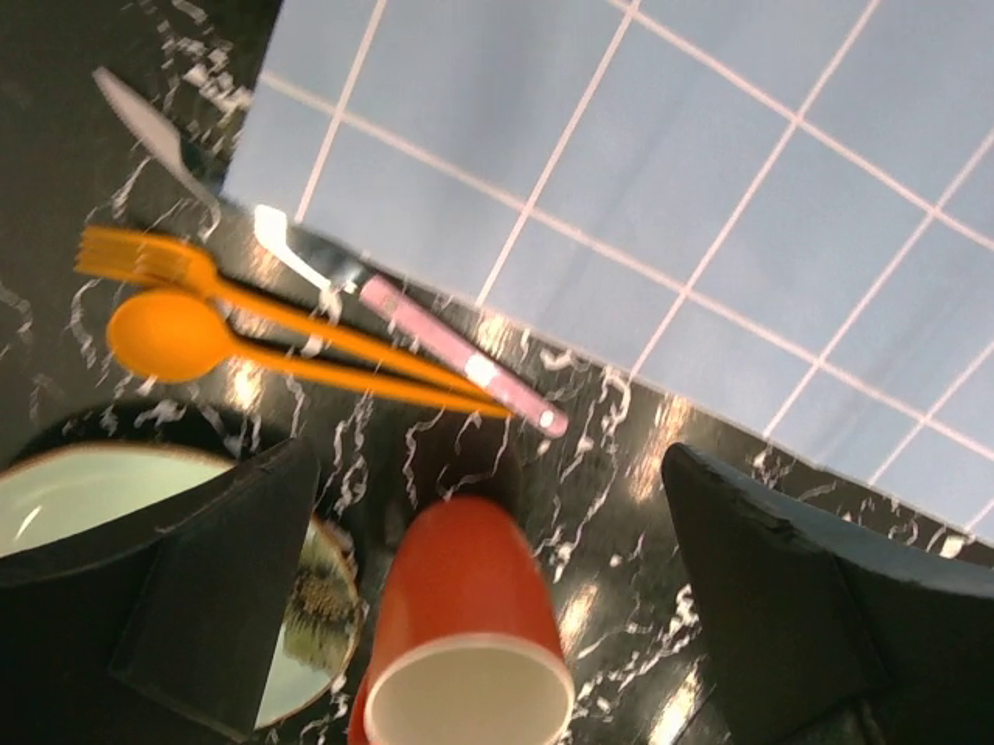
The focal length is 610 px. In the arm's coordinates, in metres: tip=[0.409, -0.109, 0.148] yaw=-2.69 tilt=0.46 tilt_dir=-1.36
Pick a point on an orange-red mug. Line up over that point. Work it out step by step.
Orange-red mug: pixel (468, 668)
Where the gripper would land: (460, 300)
Error right in the picture ≈ -0.002 m
Error up in the picture ≈ -0.165 m
Picture right, in the arm's axes = (cos(yaw), sin(yaw)) = (cos(-2.69), sin(-2.69)) = (-0.900, -0.436)
Picture up, in the arm's axes = (-sin(yaw), cos(yaw)) = (0.436, -0.900)
Move = error right × picture right + error up × picture up = -0.002 × (-0.900, -0.436) + (-0.165) × (0.436, -0.900) = (-0.070, 0.149) m
Goal = tip + move = (0.409, -0.109) + (-0.070, 0.149) = (0.339, 0.040) m
Distance to move = √((-0.070)² + 0.149²) = 0.165 m
Already lined up (within 0.02 m)? 0.165 ≥ 0.02, so no
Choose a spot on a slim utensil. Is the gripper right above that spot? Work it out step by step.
Slim utensil: pixel (166, 334)
Where the gripper would land: (460, 300)
Error right in the picture ≈ -0.123 m
Error up in the picture ≈ -0.009 m
Picture right, in the arm's axes = (cos(yaw), sin(yaw)) = (cos(-2.69), sin(-2.69)) = (-0.900, -0.436)
Picture up, in the arm's axes = (-sin(yaw), cos(yaw)) = (0.436, -0.900)
Move = error right × picture right + error up × picture up = -0.123 × (-0.900, -0.436) + (-0.009) × (0.436, -0.900) = (0.107, 0.062) m
Goal = tip + move = (0.409, -0.109) + (0.107, 0.062) = (0.516, -0.047) m
Distance to move = √(0.107² + 0.062²) = 0.124 m
Lined up (within 0.02 m)? 0.124 ≥ 0.02, so no
